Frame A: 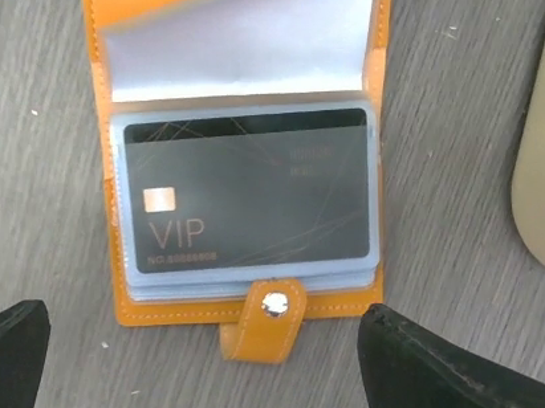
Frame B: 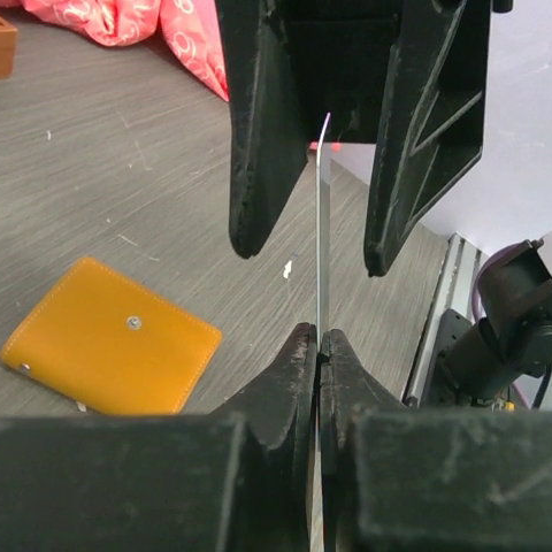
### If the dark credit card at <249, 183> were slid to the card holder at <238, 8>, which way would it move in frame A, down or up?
up

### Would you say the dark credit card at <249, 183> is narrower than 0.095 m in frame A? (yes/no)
yes

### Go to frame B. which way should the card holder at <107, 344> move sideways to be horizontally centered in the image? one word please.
right

